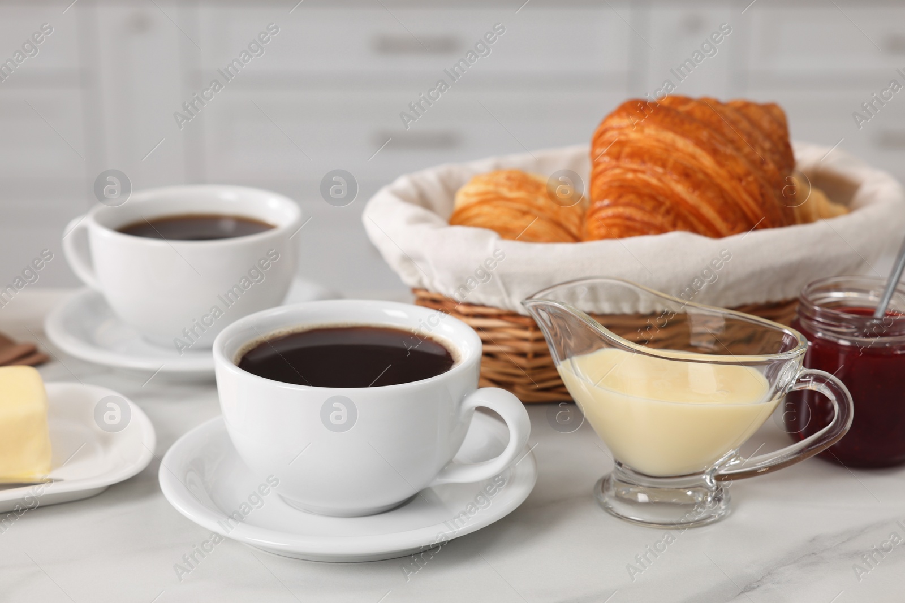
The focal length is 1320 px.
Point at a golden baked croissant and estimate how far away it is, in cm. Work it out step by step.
Position in the image: (689, 168)
Edge pixels: (591, 179), (794, 159)
Apparent size = sqrt((794 - 591)^2 + (179 - 159)^2) = 204 px
True size ≈ 10.5 cm
Depth = focal length * true size / apparent size = 1320 * 10.5 / 204 = 67.9 cm
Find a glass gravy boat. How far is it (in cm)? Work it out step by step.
Position in the image: (677, 394)
Edge pixels: (522, 302), (802, 459)
Apparent size = sqrt((802 - 522)^2 + (459 - 302)^2) = 321 px
True size ≈ 13.3 cm
Depth = focal length * true size / apparent size = 1320 * 13.3 / 321 = 54.7 cm
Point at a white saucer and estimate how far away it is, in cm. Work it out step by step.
Position in the image: (324, 537)
Edge pixels: (164, 494), (517, 504)
Apparent size = sqrt((517 - 164)^2 + (504 - 494)^2) = 353 px
True size ≈ 14.2 cm
Depth = focal length * true size / apparent size = 1320 * 14.2 / 353 = 53.1 cm
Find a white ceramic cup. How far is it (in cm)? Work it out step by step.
Position in the image: (360, 421)
Edge pixels: (222, 402), (529, 429)
Apparent size = sqrt((529 - 222)^2 + (429 - 402)^2) = 308 px
True size ≈ 12.1 cm
Depth = focal length * true size / apparent size = 1320 * 12.1 / 308 = 51.9 cm
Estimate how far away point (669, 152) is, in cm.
68.2
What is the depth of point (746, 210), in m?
0.674
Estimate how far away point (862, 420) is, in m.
0.578
